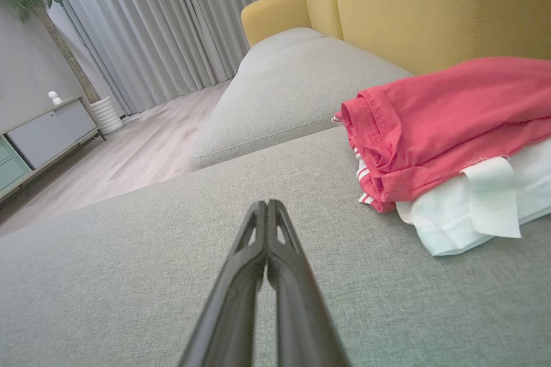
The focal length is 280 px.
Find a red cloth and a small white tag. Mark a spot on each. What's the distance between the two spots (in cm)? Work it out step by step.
Red cloth: at (442, 120), depth ≈ 21.2 cm
Small white tag: at (492, 180), depth ≈ 17.1 cm
Gap in the image plane ≈ 4.8 cm
Depth gap = 21.2 − 17.1 = 4.1 cm
Total distance = √(gap in the image plane² + depth gap²) = √(4.8² + 4.1²) = 6.3 cm
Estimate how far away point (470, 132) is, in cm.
19.0
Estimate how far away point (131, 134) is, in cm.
271.9
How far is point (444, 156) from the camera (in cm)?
19.8
